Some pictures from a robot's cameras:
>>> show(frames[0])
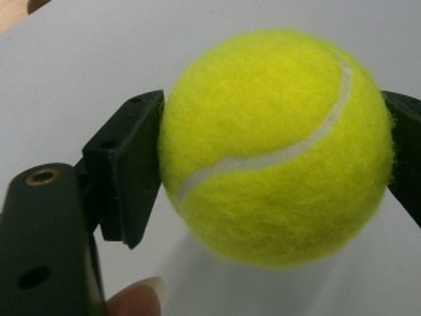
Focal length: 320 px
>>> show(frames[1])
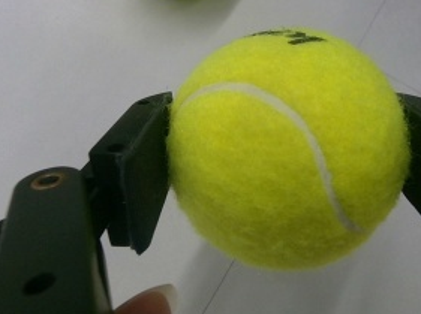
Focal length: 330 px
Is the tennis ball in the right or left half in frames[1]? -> right
